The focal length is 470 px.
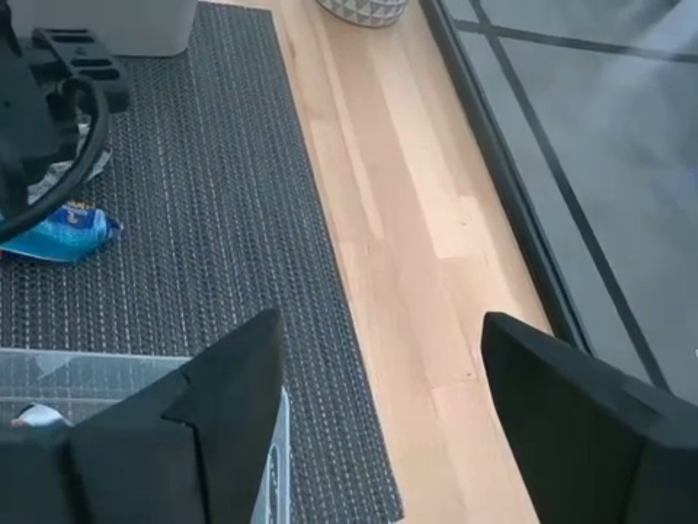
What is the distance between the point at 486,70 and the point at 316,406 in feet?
6.809

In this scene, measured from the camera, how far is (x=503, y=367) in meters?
0.095

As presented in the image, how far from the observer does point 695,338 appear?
168.8 centimetres

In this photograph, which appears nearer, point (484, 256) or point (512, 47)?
point (484, 256)

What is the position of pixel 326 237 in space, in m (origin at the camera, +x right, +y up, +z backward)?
(-0.019, 0.020, -0.399)

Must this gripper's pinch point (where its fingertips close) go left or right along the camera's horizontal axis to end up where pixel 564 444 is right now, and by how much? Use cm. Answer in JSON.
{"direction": "right", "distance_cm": 2.6}

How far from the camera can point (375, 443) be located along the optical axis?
340 millimetres

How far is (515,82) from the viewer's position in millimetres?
2114

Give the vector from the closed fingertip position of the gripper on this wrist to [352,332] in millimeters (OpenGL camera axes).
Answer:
(-5, -37, -261)

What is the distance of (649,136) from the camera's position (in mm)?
2148

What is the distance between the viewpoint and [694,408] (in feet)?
0.213

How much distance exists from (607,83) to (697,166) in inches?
23.80

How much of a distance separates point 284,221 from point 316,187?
0.049 m

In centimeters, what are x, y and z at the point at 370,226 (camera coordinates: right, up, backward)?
(1.8, 3.2, -42.1)

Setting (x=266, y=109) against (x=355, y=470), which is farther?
(x=266, y=109)

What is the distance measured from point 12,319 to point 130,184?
0.124 metres

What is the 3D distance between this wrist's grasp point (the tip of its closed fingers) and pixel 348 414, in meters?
0.250

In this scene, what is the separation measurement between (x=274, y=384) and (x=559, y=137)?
2217 millimetres

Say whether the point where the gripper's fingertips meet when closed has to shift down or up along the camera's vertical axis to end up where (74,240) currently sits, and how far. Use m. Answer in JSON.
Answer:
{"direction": "up", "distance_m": 0.032}

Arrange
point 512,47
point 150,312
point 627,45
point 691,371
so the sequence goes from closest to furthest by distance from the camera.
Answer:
point 150,312 < point 691,371 < point 512,47 < point 627,45

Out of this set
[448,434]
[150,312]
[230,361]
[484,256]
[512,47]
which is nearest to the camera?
[230,361]

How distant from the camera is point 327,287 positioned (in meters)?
0.380

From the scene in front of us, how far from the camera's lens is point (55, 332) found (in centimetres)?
29.4

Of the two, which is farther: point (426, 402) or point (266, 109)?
point (266, 109)

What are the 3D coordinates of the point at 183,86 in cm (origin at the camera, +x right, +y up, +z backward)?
(-14.5, 15.4, -40.9)

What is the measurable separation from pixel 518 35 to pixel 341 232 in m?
2.345

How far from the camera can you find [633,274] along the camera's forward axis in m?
1.706
